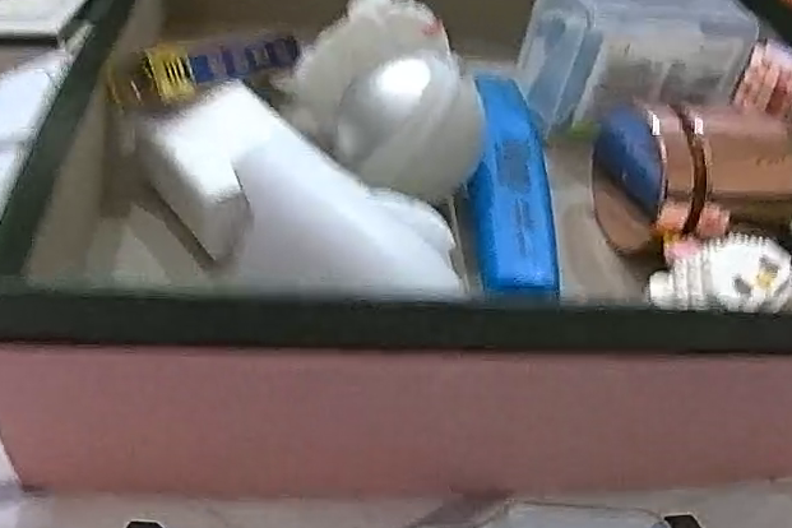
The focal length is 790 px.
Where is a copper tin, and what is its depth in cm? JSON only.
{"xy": [691, 175], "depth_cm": 21.3}
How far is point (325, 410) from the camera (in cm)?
14.4
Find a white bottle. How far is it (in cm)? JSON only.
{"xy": [296, 213], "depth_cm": 15.2}
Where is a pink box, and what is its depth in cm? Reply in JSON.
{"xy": [500, 398], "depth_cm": 14.7}
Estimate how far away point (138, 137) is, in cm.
22.0
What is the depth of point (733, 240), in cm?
21.2
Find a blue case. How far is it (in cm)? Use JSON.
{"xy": [519, 207], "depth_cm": 22.6}
